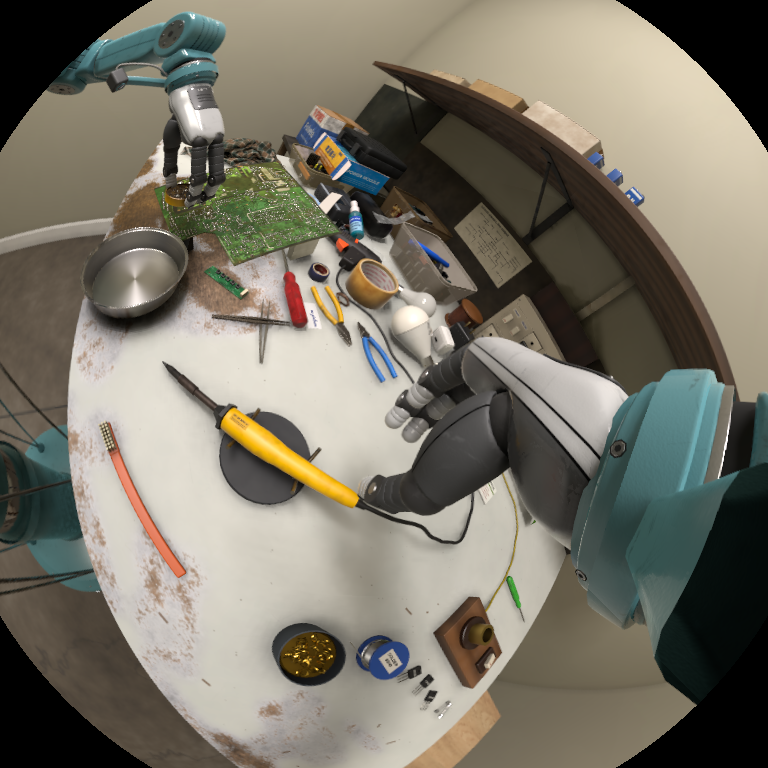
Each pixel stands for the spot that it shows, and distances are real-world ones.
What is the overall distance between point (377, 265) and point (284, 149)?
3.477 ft

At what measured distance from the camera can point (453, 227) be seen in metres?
0.699

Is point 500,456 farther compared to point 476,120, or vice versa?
point 476,120

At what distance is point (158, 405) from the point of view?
0.685 ft

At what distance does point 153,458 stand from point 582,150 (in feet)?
2.827

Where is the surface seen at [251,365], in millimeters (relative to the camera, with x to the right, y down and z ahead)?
(-158, -22, 296)

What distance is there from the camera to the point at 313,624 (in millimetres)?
195

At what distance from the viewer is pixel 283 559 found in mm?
219

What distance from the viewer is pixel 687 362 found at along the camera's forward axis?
0.255 meters

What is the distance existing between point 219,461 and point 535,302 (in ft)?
2.137

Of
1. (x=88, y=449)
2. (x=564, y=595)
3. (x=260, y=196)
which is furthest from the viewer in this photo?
(x=564, y=595)

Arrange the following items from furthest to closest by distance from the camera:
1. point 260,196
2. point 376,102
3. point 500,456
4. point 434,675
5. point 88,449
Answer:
point 376,102 > point 260,196 > point 434,675 > point 88,449 > point 500,456

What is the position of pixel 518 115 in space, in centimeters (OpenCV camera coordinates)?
(23.1, -46.1, 25.5)

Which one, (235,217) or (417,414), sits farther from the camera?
(235,217)

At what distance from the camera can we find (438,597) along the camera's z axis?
28.8 cm

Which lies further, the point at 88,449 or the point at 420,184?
the point at 420,184

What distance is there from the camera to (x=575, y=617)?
1.565ft

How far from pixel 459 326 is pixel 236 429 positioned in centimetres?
48.2

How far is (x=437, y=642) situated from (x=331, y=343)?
465 millimetres

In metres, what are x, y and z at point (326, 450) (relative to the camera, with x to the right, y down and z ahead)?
(-0.068, 0.078, 0.307)

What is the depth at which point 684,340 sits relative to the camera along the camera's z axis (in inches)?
9.23

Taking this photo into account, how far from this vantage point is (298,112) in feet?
2.607
